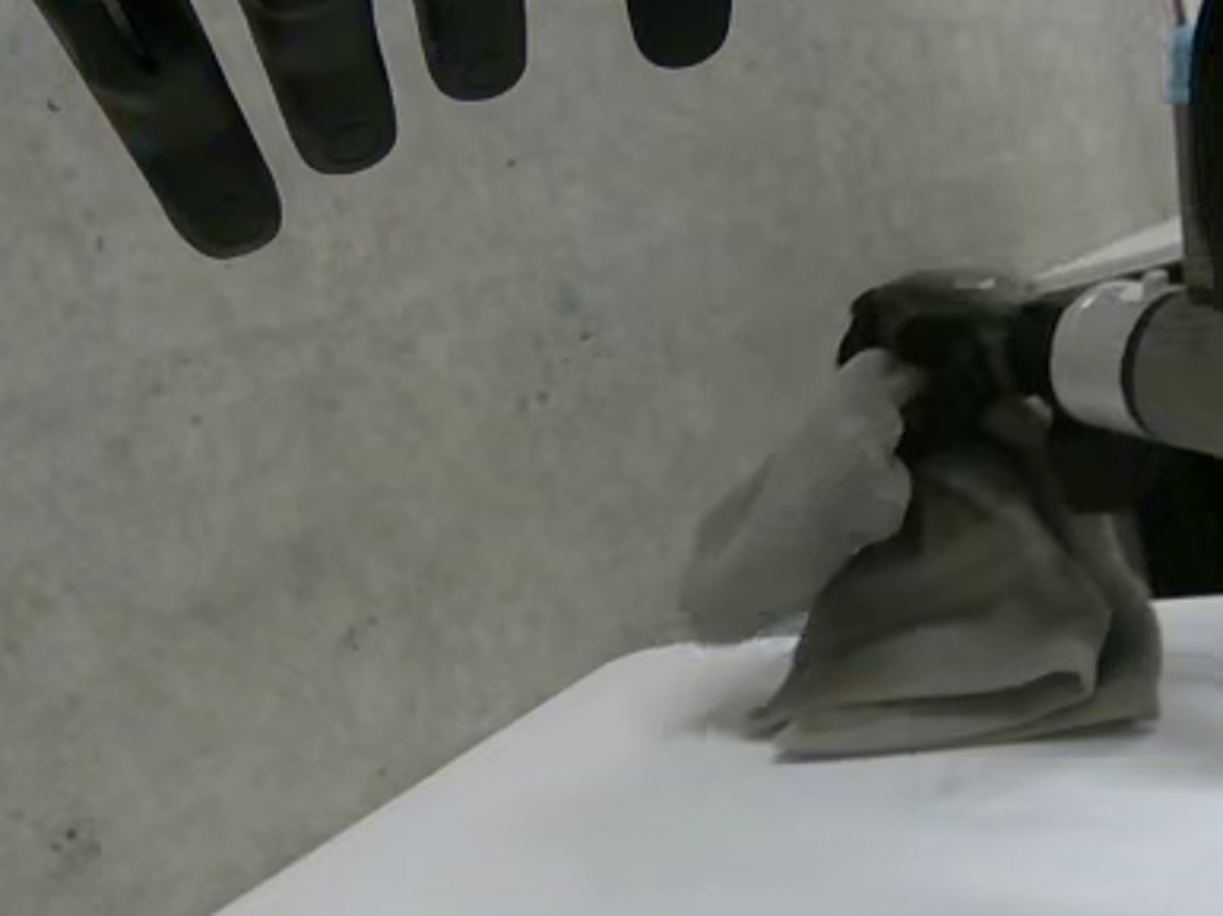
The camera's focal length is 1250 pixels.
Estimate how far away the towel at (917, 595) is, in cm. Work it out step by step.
Actual size ≈ 19.2 cm
Edge pixels: (892, 359), (934, 747)
Apparent size = √((934 − 892)² + (747 − 359)²) = 390 px
Distance = focal length × actual size ÷ apparent size = 1250 × 19.2 ÷ 390 = 61.5 cm
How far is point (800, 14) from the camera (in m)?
1.313
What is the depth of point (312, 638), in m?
0.763
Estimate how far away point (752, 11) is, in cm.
124.1
